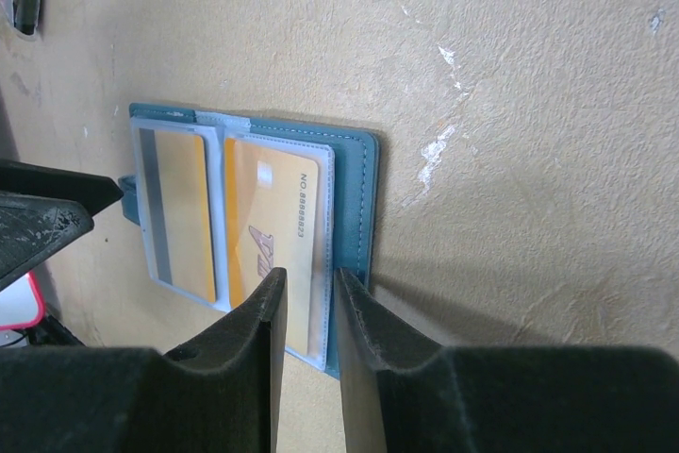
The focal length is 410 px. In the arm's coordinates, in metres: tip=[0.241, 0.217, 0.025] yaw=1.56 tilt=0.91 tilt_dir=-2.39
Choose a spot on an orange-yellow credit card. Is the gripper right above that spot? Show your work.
Orange-yellow credit card: at (272, 176)
Spot straight below the gripper: (321, 270)
Gap right in the picture ≈ -0.023 m
Gap up in the picture ≈ 0.034 m
Picture right, in the arm's axes = (cos(yaw), sin(yaw)) = (cos(1.56), sin(1.56)) = (0.011, 1.000)
Picture up, in the arm's axes = (-sin(yaw), cos(yaw)) = (-1.000, 0.011)
Move = gap right × picture right + gap up × picture up = -0.023 × (0.011, 1.000) + 0.034 × (-1.000, 0.011) = (-0.034, -0.023) m
Goal = tip + move = (0.241, 0.217) + (-0.034, -0.023) = (0.207, 0.194) m
Length of the move = √((-0.034)² + (-0.023)²) = 0.041 m
Lined up (within 0.02 m)? 0.041 ≥ 0.02, so no
